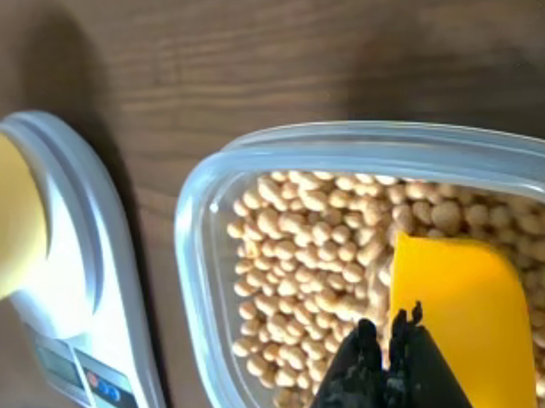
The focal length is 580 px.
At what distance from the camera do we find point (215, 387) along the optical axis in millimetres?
216

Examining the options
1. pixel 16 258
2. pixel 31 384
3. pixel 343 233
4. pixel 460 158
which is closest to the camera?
pixel 460 158

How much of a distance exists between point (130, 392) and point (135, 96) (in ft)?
0.627

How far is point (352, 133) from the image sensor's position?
0.148 meters

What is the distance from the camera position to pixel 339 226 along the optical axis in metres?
0.181

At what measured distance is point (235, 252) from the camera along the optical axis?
21.1 cm

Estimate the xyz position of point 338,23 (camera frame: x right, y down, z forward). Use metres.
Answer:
(0.026, -0.071, 0.221)

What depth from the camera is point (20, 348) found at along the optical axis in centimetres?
57.6

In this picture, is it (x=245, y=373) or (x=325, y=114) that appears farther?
(x=325, y=114)

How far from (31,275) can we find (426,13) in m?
0.285

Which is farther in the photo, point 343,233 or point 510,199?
point 343,233

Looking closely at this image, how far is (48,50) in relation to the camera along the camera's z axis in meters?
0.389

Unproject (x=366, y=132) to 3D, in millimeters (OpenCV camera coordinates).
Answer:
(24, -18, 145)

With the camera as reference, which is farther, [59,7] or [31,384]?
[31,384]

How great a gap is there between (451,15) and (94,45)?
231 millimetres

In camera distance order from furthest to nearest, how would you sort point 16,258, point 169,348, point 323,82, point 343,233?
point 169,348 > point 16,258 > point 323,82 > point 343,233

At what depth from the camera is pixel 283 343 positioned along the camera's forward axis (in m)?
0.210

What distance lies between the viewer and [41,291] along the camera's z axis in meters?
0.393

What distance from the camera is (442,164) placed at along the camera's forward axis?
128mm

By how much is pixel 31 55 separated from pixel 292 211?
290mm

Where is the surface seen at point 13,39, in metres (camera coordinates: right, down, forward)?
(-0.173, -0.112, 0.418)

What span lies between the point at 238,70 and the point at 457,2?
4.53 inches

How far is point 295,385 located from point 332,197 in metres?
0.073
